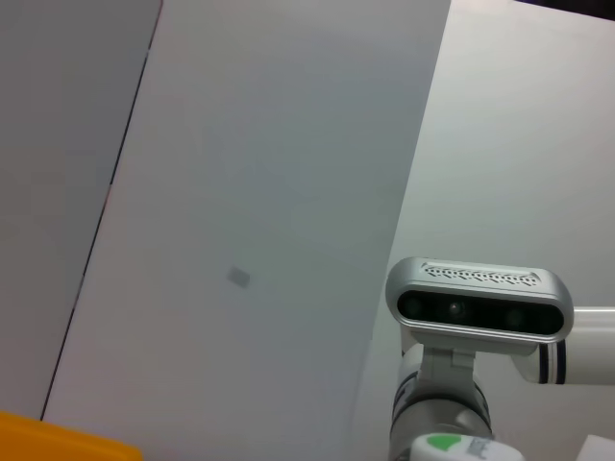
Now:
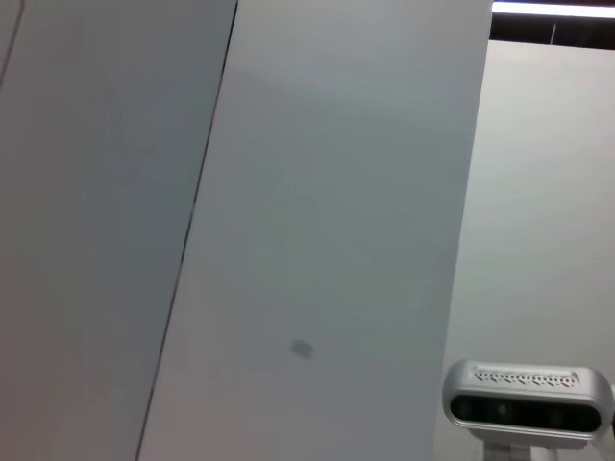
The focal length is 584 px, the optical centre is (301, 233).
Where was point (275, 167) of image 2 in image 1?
[222, 83]
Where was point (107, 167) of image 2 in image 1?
[29, 55]
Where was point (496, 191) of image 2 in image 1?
[443, 141]
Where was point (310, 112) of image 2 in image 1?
[265, 26]
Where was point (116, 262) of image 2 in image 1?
[37, 167]
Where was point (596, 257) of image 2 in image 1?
[530, 214]
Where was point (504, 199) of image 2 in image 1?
[450, 150]
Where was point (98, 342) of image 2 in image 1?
[13, 253]
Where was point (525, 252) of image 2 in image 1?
[464, 204]
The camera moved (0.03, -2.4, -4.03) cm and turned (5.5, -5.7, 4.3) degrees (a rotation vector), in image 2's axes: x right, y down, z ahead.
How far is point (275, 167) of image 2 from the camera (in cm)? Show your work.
In image 1: (222, 83)
Lens distortion: small
Corrected for the turn = (222, 83) rotated by (-5.5, 5.7, -4.3) degrees = (273, 147)
Parallax in y = 147 - 167 = -20 px
Pixels from centre = 147 - 233 = -86 px
Depth = (focal length × move down - pixels from centre × move ahead) / parallax = (584 × (-2.4) - (-86) × (-4.03)) / (-20) = (-1401.6 - 346.58) / (-20) = -1748.18 / (-20) = 87.4 cm
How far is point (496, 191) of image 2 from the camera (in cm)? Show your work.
In image 1: (443, 141)
Lens distortion: small
Corrected for the turn = (443, 141) rotated by (-5.5, 5.7, -4.3) degrees = (499, 183)
Parallax in y = 183 - 191 = -8 px, too small to triangulate
Depth ≈ 228.9 cm
